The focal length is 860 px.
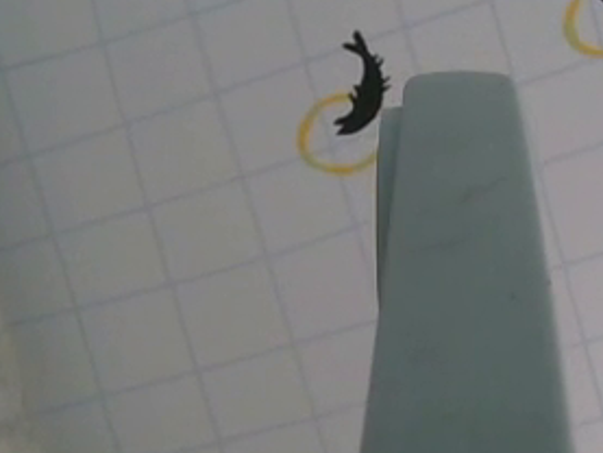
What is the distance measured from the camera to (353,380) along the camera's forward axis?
717 millimetres

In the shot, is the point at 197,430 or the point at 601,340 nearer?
the point at 601,340

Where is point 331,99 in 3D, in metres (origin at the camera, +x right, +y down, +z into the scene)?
(0.028, -0.105, 0.736)

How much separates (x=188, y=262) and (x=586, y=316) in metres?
0.340

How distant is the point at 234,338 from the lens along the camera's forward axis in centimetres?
74.1

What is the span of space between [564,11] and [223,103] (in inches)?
11.58

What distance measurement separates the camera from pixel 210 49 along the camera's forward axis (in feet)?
2.496

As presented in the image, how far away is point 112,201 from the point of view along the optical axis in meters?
0.771

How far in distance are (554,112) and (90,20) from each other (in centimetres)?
40.0

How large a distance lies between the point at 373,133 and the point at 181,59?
6.87 inches

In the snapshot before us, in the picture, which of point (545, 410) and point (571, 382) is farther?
point (571, 382)

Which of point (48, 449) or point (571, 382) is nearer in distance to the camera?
point (571, 382)

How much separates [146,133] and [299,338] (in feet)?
0.711

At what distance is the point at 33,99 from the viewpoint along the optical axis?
791mm

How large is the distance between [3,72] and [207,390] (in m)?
0.324

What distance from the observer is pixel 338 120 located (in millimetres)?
734

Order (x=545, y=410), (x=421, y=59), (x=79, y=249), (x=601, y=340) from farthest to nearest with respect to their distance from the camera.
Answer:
(x=79, y=249)
(x=421, y=59)
(x=601, y=340)
(x=545, y=410)

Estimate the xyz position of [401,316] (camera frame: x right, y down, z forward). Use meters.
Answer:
(0.009, 0.008, 0.075)

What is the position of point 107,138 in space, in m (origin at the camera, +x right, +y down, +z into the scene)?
(-0.161, -0.072, 0.775)

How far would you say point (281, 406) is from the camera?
72.8 centimetres

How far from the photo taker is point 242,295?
0.742 meters

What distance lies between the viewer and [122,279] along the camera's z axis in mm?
764

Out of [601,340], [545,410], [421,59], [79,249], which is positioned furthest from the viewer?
[79,249]
